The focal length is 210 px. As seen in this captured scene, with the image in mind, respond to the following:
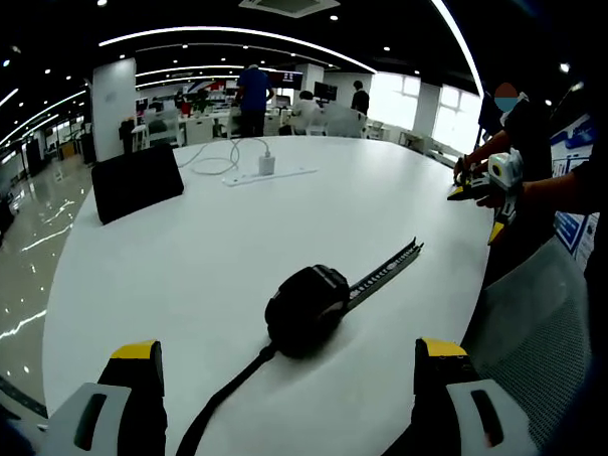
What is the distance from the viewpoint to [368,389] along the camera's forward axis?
168mm

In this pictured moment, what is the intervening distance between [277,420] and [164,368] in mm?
127

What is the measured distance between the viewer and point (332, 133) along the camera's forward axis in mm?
1739

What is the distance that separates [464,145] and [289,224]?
5.44 meters

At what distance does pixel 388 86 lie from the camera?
4619 millimetres

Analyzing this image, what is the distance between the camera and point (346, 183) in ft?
2.04

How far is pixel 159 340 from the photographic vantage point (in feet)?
0.58

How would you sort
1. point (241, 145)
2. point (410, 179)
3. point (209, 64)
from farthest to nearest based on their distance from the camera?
point (209, 64), point (241, 145), point (410, 179)

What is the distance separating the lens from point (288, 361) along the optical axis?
0.19 metres

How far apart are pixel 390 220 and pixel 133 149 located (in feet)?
14.04

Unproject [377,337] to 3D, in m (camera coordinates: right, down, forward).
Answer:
(0.089, 0.131, 0.223)

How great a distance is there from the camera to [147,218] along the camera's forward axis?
1.177 ft

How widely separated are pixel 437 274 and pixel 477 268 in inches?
5.94

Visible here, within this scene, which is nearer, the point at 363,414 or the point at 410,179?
the point at 363,414

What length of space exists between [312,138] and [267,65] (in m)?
6.17

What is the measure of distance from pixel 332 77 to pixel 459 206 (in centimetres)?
697.9

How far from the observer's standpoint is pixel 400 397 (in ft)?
0.52

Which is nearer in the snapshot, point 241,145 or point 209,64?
point 241,145

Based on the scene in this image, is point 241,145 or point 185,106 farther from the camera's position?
point 185,106

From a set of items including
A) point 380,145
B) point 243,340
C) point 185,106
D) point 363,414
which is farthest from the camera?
point 185,106

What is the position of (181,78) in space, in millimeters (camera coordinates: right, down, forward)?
(-3457, -4362, 4250)

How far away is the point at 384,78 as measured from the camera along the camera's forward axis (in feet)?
15.10

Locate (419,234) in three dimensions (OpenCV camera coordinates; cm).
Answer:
(26.4, 1.1, 43.8)
